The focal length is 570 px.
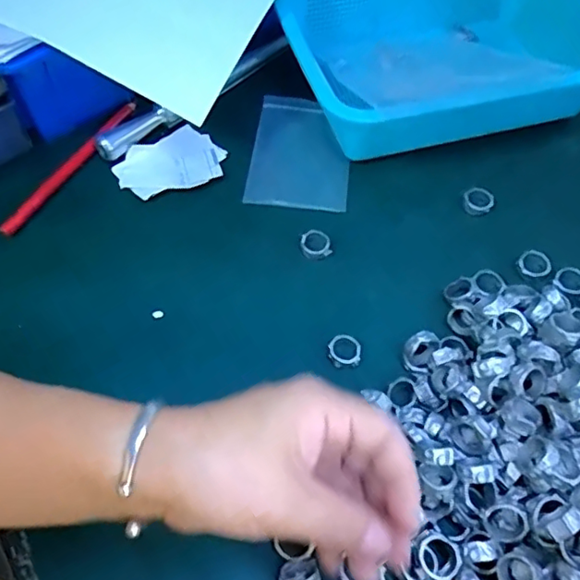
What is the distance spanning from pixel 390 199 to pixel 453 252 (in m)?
0.065

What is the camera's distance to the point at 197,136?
0.481m

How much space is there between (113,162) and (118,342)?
15.4 centimetres

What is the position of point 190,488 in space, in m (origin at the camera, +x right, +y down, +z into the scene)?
(-0.038, 0.076, 0.219)

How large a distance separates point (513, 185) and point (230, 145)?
231 millimetres

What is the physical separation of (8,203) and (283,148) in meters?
0.219

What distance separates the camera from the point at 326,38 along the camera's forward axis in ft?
1.608

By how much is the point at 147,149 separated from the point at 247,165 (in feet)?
0.279

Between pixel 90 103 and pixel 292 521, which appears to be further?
pixel 90 103

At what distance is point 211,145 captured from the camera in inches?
18.43

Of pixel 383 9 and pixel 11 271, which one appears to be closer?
pixel 11 271

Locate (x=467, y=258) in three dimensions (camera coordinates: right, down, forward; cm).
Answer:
(13.0, -2.3, 42.0)

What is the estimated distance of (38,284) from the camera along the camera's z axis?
1.333 ft

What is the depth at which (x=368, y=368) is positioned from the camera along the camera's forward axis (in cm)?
36.9

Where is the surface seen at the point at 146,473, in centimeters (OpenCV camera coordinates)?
(-5.6, 7.2, 22.3)

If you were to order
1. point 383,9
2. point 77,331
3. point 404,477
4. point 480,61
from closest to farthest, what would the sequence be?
point 404,477 < point 77,331 < point 480,61 < point 383,9

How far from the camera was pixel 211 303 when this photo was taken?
0.401 m

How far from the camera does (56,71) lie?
434mm

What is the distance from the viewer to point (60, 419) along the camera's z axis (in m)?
0.239

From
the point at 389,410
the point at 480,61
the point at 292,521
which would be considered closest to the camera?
the point at 292,521

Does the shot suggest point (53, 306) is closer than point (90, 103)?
Yes

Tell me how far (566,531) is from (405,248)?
21.1 cm

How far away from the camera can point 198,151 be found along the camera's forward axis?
0.466 meters
